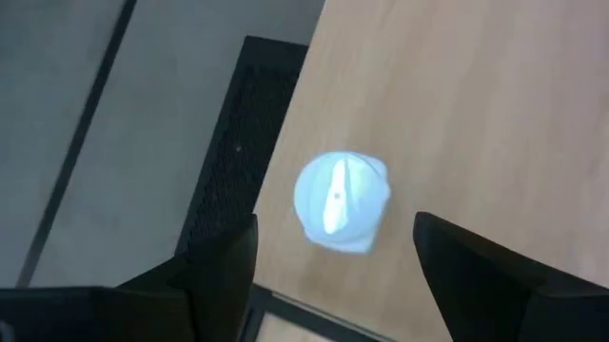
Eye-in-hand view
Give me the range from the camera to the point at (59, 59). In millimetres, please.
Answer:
1584 millimetres.
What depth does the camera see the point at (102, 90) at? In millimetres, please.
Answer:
1486 millimetres.
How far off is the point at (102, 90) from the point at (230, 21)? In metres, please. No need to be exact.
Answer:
0.72 metres.
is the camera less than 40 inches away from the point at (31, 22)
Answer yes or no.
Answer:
No.
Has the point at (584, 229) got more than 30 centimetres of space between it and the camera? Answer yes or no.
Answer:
No.
